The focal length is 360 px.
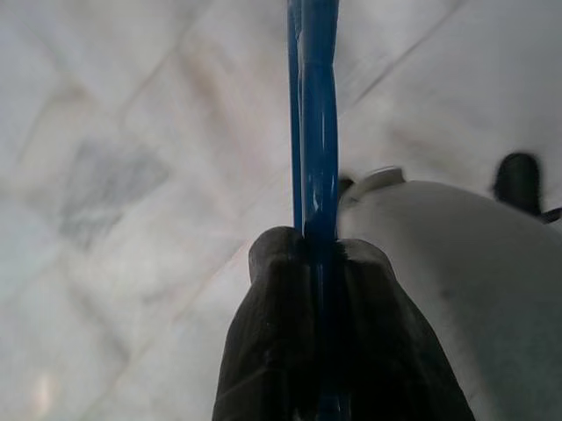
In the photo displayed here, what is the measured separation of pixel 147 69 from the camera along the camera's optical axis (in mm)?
622

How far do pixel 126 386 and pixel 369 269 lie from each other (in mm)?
925

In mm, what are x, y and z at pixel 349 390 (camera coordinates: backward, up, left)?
(-64, -33, -12)

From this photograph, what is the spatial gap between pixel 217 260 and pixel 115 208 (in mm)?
222

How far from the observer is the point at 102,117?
648mm

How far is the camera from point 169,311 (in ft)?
2.39

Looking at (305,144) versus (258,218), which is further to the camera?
(258,218)

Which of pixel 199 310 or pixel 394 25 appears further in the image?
pixel 199 310

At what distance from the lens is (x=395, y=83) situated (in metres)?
0.57

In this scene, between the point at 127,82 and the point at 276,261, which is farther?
the point at 127,82

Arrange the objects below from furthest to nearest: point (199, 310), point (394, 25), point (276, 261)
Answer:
1. point (199, 310)
2. point (394, 25)
3. point (276, 261)

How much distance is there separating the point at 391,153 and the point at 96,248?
23.74 inches

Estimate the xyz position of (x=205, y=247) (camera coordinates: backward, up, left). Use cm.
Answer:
(-67.9, -7.2, 14.8)

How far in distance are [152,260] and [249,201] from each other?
9.31 inches

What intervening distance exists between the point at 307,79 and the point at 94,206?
716mm

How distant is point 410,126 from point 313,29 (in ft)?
1.79

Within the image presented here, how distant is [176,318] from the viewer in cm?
72.9

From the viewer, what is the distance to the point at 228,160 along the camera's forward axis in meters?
0.64

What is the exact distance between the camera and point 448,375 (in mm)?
61

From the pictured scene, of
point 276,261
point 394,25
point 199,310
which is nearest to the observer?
point 276,261

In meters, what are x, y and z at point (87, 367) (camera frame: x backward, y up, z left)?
(-0.833, -0.370, 0.460)

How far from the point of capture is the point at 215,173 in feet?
2.12

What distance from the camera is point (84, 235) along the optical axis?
724mm
